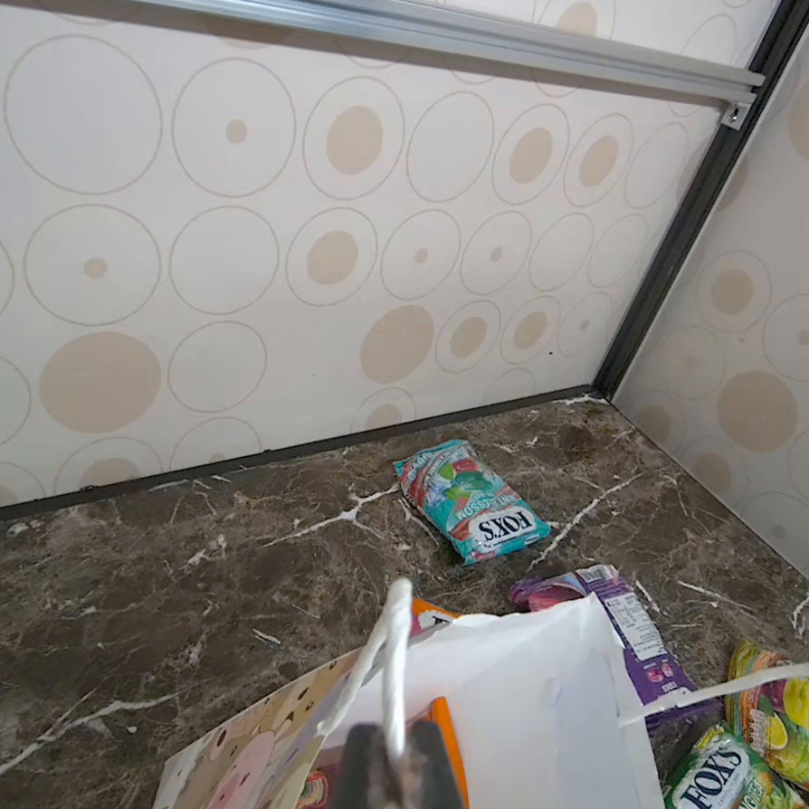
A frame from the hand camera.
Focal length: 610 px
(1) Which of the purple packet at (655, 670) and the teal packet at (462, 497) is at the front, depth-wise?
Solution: Pretty sure it's the purple packet.
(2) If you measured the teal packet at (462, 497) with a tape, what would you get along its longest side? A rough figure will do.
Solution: around 14 cm
